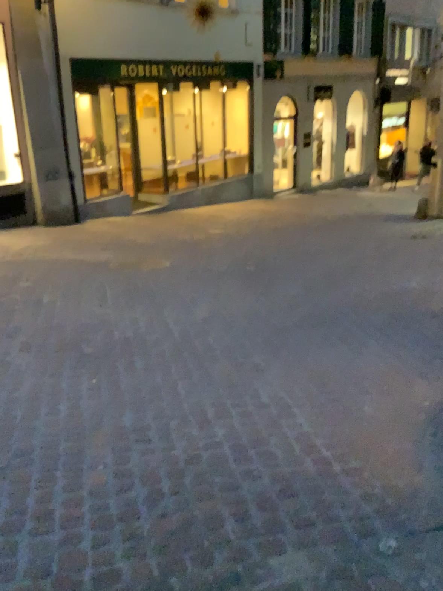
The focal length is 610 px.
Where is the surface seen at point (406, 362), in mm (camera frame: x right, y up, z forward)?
(1143, -417, 3741)

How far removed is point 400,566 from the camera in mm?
1986

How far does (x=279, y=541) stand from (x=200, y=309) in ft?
9.22

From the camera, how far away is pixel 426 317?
454cm

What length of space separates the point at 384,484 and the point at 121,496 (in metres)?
1.07

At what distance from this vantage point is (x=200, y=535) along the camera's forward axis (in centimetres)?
215

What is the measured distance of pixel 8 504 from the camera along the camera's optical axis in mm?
2332

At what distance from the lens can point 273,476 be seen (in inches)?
99.3

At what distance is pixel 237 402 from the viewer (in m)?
3.20

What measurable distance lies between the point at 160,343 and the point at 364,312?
65.4 inches

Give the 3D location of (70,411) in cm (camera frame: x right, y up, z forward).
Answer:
(-77, -59, 309)

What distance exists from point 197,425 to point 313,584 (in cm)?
115

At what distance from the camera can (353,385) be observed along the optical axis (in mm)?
3428

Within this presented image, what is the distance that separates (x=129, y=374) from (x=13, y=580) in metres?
1.67

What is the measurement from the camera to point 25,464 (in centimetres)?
260

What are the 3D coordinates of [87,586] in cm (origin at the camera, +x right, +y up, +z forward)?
(-42, -91, 191)

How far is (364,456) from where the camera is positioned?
2707 mm
